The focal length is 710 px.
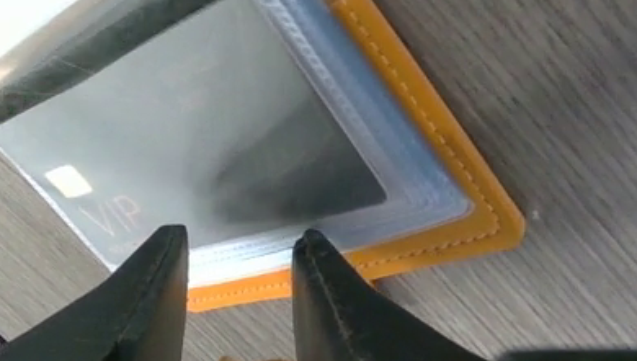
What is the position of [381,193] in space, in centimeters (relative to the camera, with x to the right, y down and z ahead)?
(1.1, 0.2, 13.4)

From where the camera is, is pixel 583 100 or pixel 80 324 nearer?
pixel 80 324

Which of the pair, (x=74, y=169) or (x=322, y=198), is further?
(x=74, y=169)

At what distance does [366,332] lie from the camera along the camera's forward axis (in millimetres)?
90

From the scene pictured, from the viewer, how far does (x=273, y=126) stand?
0.129 metres

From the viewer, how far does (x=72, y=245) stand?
0.694 ft

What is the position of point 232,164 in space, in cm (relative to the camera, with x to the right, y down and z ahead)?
(-1.7, -0.3, 13.9)

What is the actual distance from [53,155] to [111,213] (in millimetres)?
19

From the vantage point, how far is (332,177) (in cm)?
13.4

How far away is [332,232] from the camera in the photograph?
145 mm

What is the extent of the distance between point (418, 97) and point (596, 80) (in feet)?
0.092

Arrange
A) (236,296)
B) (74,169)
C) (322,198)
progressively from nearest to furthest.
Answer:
(322,198), (74,169), (236,296)

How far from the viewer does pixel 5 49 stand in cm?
15.0

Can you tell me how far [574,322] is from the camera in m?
0.152

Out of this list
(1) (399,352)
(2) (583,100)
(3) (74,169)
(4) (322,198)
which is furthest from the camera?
(3) (74,169)

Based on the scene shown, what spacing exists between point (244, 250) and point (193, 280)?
0.084 feet

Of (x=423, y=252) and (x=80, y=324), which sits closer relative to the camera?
(x=80, y=324)

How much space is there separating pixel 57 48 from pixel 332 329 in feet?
0.284

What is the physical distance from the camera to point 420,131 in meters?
0.127

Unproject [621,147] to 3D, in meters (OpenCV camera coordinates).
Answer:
(0.049, -0.005, 0.120)

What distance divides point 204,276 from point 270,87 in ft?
0.219

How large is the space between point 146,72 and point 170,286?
0.136ft

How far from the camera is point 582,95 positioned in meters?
0.117
